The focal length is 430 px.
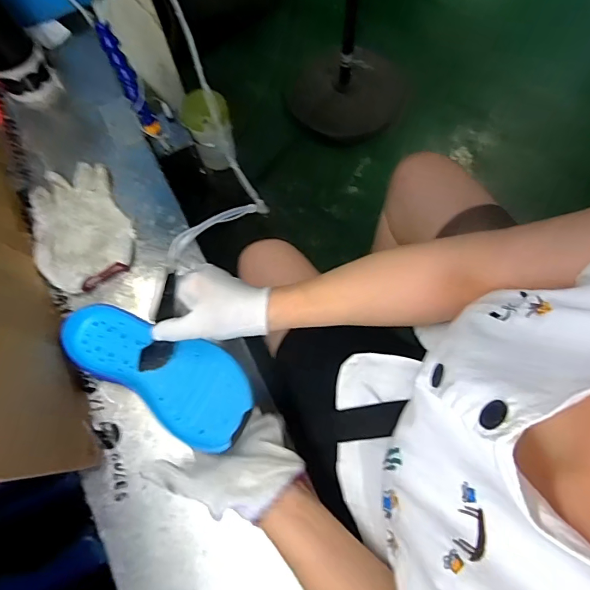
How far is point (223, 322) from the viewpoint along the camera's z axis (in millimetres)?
445

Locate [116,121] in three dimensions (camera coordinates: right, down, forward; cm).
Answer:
(-29.0, -28.1, 69.8)

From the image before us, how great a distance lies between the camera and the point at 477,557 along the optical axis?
0.229 metres

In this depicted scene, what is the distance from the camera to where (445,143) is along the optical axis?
150.2 centimetres

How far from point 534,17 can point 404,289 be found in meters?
1.971

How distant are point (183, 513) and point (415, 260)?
15.88 inches

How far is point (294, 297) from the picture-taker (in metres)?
0.440

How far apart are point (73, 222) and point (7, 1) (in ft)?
1.292

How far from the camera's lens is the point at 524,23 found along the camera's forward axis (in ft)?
5.912

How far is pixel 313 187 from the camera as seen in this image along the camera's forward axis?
1449 millimetres

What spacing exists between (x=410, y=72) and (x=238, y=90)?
2.002 feet

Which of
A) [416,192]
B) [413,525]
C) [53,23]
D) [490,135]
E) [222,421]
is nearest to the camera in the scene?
[413,525]

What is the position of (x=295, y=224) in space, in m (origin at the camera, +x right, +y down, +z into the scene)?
(0.001, -0.228, 1.391)

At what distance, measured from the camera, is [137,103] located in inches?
25.39

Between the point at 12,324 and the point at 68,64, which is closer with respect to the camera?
the point at 12,324

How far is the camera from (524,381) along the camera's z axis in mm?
243

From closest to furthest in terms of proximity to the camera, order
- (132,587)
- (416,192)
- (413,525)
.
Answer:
(413,525)
(132,587)
(416,192)

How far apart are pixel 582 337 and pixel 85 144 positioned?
0.727 meters

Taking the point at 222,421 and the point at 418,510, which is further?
the point at 222,421

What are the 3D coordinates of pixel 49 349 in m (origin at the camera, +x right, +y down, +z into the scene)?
(-0.296, 0.066, 0.519)

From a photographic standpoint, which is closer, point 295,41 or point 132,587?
point 132,587

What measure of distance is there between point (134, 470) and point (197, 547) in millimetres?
119

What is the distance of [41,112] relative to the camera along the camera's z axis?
2.346ft
